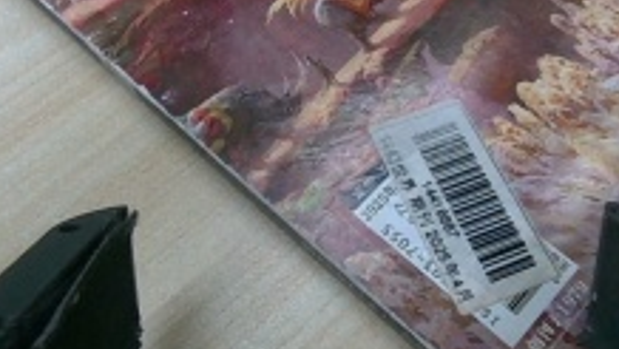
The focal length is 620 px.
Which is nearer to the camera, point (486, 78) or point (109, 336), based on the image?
point (109, 336)

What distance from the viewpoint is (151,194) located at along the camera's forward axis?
0.409 feet

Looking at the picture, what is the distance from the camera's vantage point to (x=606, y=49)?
12.6 centimetres

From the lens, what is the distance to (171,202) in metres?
0.124

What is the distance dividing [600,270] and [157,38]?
0.098 meters

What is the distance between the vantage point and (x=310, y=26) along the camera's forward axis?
0.436ft

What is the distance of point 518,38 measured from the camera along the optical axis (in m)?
0.129

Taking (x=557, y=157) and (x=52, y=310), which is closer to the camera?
(x=52, y=310)

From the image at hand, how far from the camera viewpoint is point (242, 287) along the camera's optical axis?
115 millimetres

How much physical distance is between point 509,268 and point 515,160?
2.2 cm

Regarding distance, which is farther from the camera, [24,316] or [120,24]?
[120,24]

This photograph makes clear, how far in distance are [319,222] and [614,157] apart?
57 mm

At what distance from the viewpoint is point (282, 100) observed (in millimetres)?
125

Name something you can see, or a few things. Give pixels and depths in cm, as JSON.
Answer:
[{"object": "white barcode sticker", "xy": [467, 208], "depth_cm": 11.2}]

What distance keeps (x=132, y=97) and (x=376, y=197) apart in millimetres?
60

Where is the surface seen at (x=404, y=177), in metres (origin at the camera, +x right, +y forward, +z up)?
(0.018, 0.115, -0.001)

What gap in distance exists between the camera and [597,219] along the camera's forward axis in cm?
10.9

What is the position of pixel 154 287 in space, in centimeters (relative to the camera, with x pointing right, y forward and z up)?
(-2.9, 11.6, -2.1)
